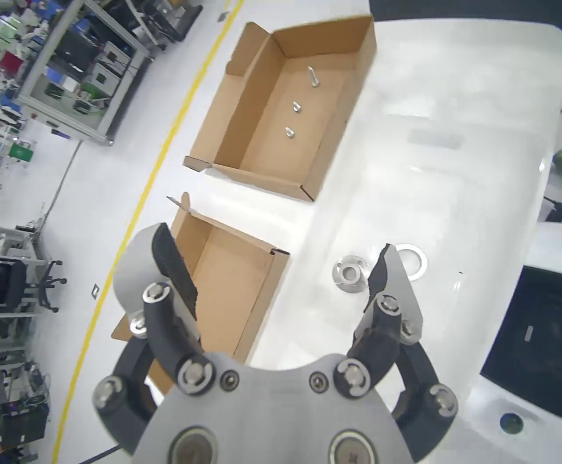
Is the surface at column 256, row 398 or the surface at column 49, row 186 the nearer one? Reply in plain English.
the surface at column 256, row 398
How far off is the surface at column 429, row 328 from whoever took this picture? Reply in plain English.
Looks like 26.0 centimeters.
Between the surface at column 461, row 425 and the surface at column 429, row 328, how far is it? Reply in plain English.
They're about 12.0 centimeters apart.
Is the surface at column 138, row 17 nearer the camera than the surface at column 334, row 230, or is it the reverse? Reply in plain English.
That would be the surface at column 334, row 230.
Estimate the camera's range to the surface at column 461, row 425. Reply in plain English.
Roughly 22.2 centimeters from the viewpoint.
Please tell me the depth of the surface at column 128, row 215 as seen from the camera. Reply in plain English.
It's 200.6 centimeters away.
